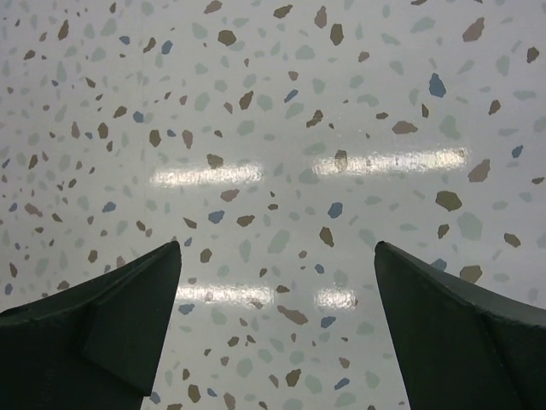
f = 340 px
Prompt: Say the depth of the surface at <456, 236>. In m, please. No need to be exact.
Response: 0.28 m

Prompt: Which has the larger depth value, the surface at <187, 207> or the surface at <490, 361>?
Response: The surface at <187, 207>

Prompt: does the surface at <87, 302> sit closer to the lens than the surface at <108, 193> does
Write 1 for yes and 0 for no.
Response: 1

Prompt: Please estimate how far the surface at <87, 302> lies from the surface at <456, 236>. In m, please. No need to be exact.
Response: 0.28 m

